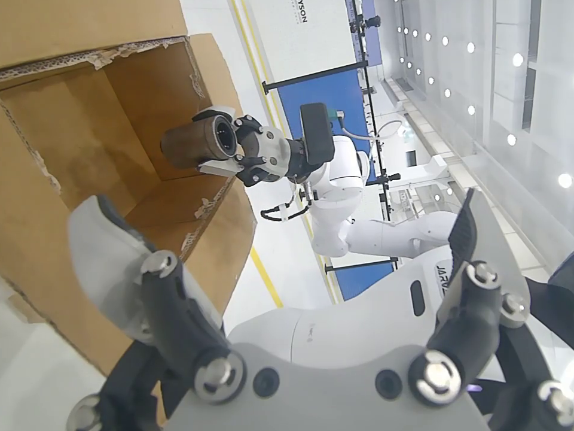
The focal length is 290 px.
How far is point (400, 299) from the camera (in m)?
0.506
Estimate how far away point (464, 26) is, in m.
6.336
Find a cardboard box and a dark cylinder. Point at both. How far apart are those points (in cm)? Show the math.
Cardboard box: pixel (86, 60), depth ≈ 24.4 cm
Dark cylinder: pixel (193, 143), depth ≈ 31.8 cm
Gap across the image ≈ 9.2 cm
Depth gap = 31.8 − 24.4 = 7.4 cm
Straight-line distance = √(gap across the image² + depth gap²) = √(9.2² + 7.4²) = 11.8 cm
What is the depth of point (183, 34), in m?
0.392
